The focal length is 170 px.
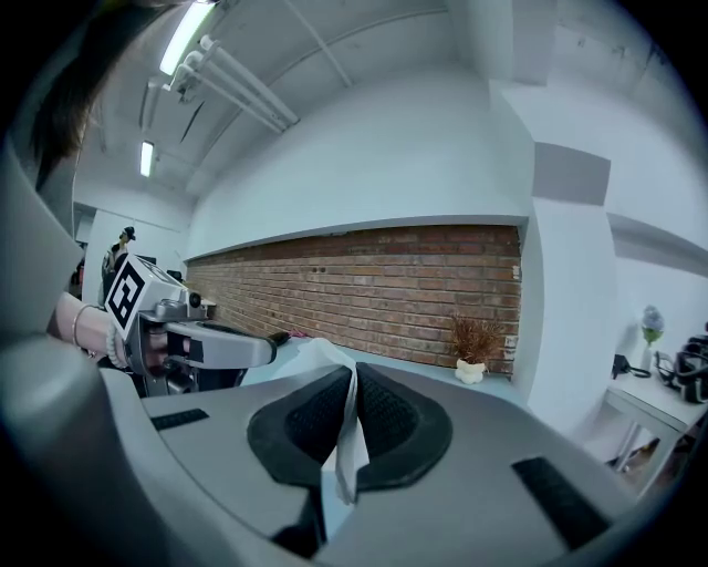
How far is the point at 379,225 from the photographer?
0.827 metres

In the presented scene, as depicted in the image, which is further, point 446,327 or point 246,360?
point 446,327

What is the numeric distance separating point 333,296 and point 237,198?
1814 mm

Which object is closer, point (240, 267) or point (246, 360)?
point (246, 360)

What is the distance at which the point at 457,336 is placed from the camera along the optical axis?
0.547 m

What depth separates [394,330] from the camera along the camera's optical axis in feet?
2.652

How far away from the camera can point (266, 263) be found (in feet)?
4.469

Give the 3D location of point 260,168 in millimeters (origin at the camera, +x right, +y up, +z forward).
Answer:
(-1050, 1250, 1482)

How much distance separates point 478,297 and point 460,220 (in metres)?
0.351

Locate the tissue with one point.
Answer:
(346, 449)

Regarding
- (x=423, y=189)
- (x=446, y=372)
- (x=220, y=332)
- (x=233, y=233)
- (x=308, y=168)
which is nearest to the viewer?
(x=220, y=332)

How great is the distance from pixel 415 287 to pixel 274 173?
1.559 m

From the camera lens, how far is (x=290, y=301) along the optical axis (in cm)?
116.1

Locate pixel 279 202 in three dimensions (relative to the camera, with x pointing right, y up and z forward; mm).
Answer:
(-606, 636, 1179)

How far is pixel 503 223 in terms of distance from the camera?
0.572 meters

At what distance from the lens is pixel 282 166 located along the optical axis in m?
1.260

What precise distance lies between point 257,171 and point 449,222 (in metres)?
2.004

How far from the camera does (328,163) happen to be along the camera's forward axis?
989 mm
